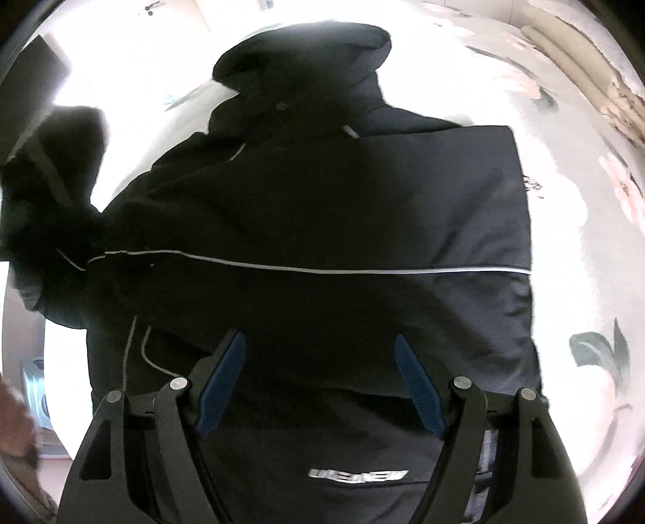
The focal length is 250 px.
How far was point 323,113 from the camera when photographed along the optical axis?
206 millimetres

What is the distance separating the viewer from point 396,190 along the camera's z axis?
172mm

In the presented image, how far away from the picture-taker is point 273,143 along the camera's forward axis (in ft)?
0.70

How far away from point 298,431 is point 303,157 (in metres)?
0.21

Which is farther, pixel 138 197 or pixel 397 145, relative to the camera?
pixel 138 197

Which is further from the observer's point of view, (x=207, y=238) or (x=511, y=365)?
(x=207, y=238)

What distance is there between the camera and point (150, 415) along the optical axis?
0.06 meters

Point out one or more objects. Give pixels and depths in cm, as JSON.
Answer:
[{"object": "black hooded jacket", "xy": [323, 202], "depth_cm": 18.0}, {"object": "white logo", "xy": [357, 477], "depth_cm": 12.3}]

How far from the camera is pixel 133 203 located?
22.5 cm

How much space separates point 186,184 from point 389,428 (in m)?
0.27

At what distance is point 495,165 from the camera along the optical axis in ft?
0.53

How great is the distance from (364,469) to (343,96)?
0.33 meters

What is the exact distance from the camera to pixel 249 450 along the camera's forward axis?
139 millimetres

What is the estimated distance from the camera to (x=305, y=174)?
0.620ft

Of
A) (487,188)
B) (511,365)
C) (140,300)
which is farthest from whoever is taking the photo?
(140,300)

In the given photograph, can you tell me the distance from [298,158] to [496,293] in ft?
0.61

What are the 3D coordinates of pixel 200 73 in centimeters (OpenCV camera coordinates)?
(-25.5, -41.6, 35.1)

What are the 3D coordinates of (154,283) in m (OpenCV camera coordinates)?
(-0.156, 0.012, 0.195)
